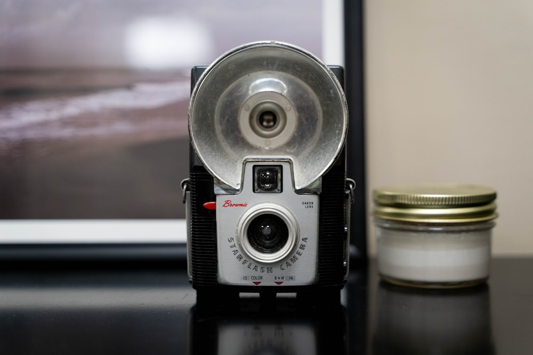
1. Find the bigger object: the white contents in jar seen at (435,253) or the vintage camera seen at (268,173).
The vintage camera is bigger.
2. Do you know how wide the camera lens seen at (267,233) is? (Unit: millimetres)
Probably around 21 mm.
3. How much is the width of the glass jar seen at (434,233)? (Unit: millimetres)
I'd say 65 mm.
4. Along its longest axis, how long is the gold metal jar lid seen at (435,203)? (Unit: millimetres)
69 mm end to end.
